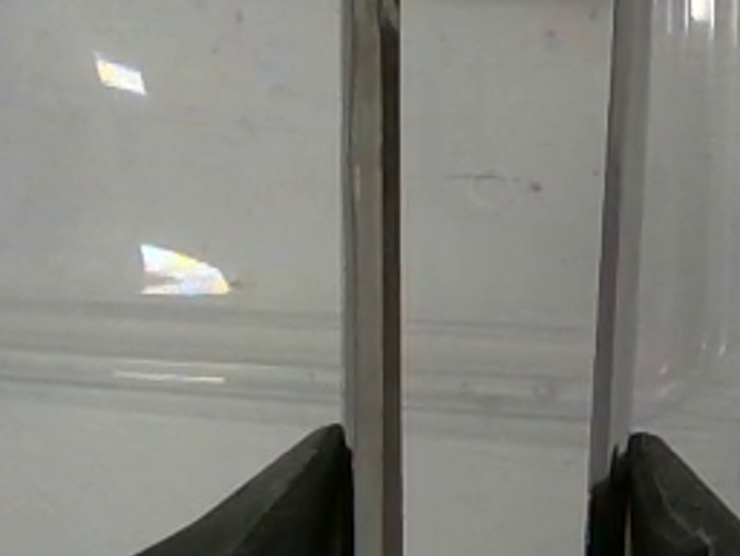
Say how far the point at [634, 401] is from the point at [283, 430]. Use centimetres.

Roughly 9.4 cm

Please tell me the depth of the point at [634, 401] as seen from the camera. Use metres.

Roughly 0.260 m

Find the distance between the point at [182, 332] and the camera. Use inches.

Roughly 12.1 in

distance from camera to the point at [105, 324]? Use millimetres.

Roughly 317 mm

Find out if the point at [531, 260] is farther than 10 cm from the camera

Yep

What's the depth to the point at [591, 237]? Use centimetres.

Roughly 25.9 cm

